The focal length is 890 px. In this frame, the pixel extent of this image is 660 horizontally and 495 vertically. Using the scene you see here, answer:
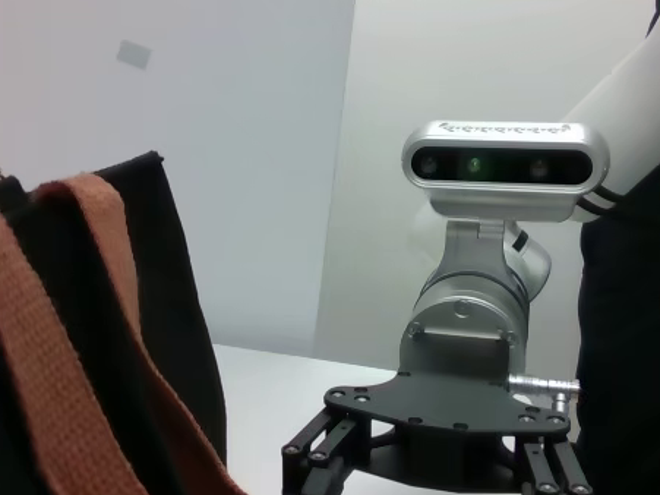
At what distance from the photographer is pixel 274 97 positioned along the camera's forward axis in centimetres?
83.4

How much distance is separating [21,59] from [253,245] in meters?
0.289

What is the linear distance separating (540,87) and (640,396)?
3.004ft

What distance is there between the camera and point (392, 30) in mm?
1769

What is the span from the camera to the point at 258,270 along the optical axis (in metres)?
0.867

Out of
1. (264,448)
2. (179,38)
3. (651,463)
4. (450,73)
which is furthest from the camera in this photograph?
(450,73)

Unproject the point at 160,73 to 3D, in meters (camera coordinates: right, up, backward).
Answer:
(-0.161, 0.165, -0.836)

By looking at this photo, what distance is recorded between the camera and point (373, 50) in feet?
5.844

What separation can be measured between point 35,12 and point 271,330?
1.253 feet

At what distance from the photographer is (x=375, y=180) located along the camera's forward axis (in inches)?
71.88

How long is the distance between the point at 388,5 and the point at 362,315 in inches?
24.91

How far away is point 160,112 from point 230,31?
0.332ft

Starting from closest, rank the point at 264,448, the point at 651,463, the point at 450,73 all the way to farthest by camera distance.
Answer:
the point at 264,448 → the point at 651,463 → the point at 450,73

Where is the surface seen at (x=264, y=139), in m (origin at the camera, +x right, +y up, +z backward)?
(-0.062, 0.102, -0.842)

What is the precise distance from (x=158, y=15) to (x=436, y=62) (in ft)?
3.349

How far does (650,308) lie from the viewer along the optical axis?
0.963 meters

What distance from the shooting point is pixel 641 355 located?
96.8 cm

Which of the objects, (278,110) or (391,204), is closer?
(278,110)

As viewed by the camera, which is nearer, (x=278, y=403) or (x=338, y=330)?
(x=278, y=403)

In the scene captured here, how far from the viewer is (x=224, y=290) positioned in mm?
870

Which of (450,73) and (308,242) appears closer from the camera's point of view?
(308,242)

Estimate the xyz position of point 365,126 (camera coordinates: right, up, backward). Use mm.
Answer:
(71, 245, -1812)

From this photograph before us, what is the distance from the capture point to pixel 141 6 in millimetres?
828
